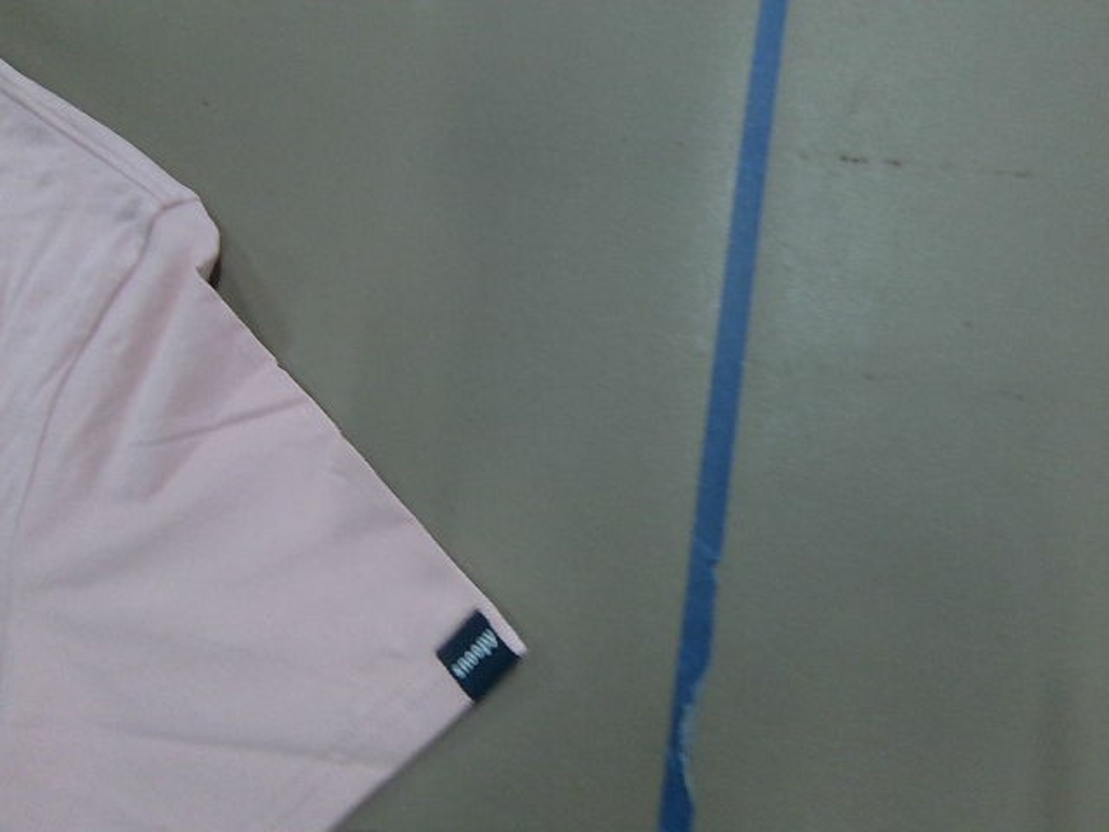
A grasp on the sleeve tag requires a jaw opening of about 2.0 cm.
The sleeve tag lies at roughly 25.5 cm from the camera.
